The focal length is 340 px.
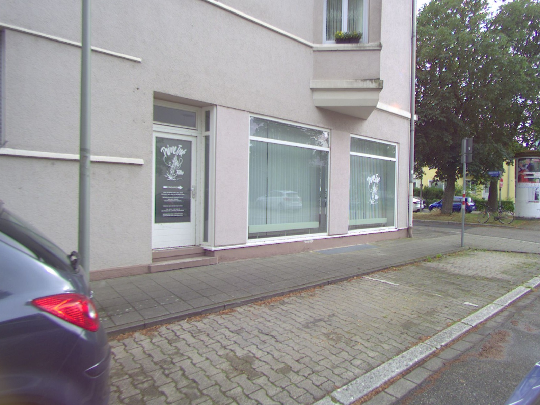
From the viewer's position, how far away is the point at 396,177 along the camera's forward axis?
10.6 m

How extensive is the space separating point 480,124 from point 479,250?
49.8 ft

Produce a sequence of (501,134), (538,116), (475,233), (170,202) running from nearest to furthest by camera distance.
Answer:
1. (170,202)
2. (475,233)
3. (501,134)
4. (538,116)

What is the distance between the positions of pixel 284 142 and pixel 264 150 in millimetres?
480

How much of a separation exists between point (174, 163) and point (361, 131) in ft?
17.5

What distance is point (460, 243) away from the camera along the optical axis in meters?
9.77

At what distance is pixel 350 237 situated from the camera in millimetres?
9107

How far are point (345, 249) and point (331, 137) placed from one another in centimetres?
275

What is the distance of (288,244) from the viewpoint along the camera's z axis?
766cm

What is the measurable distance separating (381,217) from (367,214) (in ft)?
1.84

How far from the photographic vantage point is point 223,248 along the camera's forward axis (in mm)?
6593

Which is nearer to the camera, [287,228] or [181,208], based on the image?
[181,208]

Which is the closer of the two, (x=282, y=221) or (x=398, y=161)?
(x=282, y=221)

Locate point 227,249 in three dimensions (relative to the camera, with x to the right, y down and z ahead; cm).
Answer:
(-84, 90, 664)

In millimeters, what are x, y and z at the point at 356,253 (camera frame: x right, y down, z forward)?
(2048, 1151, 7876)

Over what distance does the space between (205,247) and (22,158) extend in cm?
318

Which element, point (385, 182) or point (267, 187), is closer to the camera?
point (267, 187)

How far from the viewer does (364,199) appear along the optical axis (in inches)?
397

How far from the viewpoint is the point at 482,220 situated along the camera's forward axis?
18680 mm

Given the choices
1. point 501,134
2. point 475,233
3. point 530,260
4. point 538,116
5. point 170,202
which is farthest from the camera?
point 538,116

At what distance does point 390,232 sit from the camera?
10330 millimetres

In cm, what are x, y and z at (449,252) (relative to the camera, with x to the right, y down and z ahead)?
(457, 123, 844)

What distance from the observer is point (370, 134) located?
9.53 m
